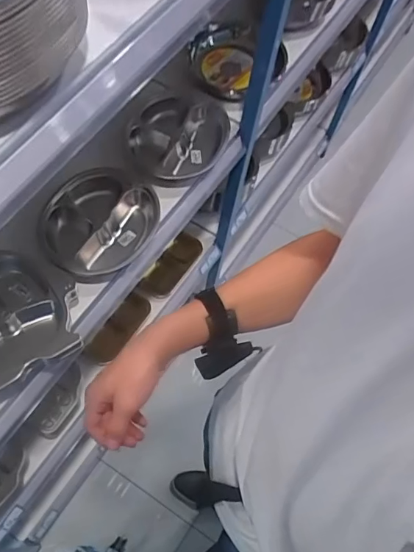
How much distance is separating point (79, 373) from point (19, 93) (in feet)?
2.374

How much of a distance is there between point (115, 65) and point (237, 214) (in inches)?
33.29

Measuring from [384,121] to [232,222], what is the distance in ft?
3.075

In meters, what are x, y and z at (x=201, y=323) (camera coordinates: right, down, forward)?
(-0.009, 0.063, 0.534)

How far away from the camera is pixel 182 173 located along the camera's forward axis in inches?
36.18

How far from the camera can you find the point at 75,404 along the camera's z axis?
3.167 feet

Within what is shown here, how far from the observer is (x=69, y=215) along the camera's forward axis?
0.813 m

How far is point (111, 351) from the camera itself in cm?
108.3

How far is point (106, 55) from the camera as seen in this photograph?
1.630 feet

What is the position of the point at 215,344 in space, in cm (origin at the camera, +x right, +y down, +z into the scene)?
(0.8, 8.9, 54.4)

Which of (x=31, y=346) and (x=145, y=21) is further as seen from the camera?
(x=31, y=346)

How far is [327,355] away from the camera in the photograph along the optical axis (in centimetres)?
35.1

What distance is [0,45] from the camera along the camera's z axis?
374 mm

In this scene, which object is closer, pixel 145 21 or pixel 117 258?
pixel 145 21

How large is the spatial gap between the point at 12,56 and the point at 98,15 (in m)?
0.179

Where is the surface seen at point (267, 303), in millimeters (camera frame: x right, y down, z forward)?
(66, 40, 541)

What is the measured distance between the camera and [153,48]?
55.0 centimetres

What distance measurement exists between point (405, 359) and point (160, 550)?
1.353 meters

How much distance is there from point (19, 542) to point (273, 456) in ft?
3.545

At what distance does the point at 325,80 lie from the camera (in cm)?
159.0
